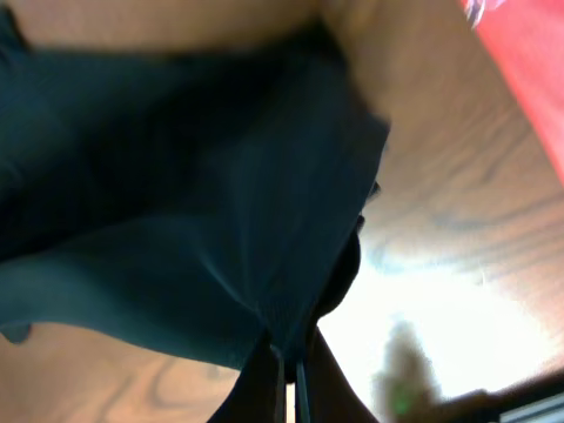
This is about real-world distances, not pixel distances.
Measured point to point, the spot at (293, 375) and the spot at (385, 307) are 34.4 centimetres apart.
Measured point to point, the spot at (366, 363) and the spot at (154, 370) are 26.0 centimetres apart.
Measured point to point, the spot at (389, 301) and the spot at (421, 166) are 14.0 centimetres apart.
